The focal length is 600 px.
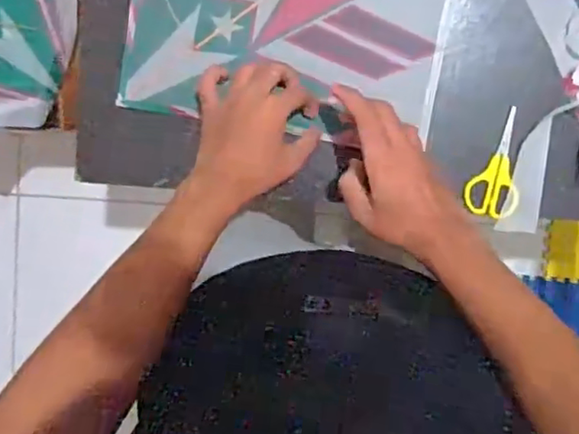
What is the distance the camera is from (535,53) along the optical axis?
1.907 feet

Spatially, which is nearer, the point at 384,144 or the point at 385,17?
the point at 384,144

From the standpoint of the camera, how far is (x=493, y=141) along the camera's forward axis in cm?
60.3

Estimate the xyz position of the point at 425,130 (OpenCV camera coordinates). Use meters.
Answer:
(0.141, -0.091, 0.606)

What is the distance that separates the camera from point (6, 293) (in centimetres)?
146.4

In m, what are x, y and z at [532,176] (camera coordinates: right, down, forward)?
(0.252, -0.042, 0.605)

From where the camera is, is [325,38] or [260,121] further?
[325,38]

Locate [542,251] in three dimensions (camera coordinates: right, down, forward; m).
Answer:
(0.592, 0.078, 1.383)

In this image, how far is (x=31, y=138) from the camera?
1.383 m

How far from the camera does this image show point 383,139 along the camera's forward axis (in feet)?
1.712

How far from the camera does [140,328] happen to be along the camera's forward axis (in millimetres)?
418

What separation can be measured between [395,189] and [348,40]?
0.178m

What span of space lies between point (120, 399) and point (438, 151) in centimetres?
38.0

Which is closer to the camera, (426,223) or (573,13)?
(426,223)

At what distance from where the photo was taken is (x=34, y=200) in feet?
4.671

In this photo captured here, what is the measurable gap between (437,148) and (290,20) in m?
0.201

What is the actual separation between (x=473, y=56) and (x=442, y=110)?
0.063 m

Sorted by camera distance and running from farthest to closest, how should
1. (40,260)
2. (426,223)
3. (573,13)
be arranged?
(40,260) → (573,13) → (426,223)

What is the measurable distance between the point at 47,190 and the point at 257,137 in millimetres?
1063

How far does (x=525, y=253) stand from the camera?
1.394 metres

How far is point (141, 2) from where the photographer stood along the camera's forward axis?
59.2cm

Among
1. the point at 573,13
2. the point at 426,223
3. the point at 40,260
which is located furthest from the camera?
the point at 40,260

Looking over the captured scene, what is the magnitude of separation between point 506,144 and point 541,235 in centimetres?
86.3
